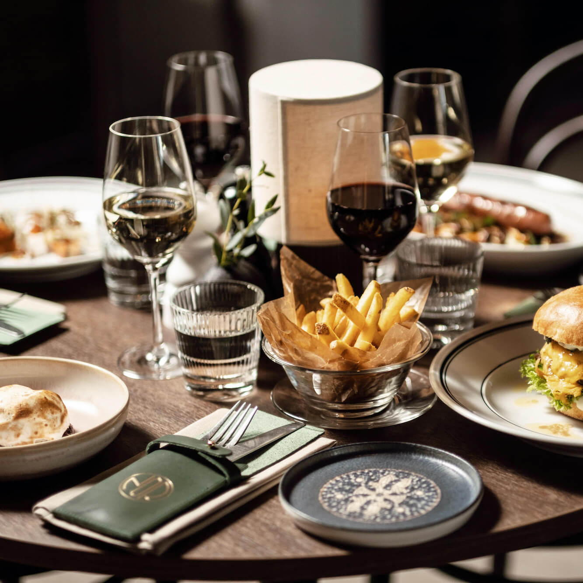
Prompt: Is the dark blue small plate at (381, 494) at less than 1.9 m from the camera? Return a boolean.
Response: True

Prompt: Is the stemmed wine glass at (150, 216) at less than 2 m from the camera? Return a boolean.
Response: True

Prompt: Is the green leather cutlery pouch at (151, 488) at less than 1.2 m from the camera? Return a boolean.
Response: True

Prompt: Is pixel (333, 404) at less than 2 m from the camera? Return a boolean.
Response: True

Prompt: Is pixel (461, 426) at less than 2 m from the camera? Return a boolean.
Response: True

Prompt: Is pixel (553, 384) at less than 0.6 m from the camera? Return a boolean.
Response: False

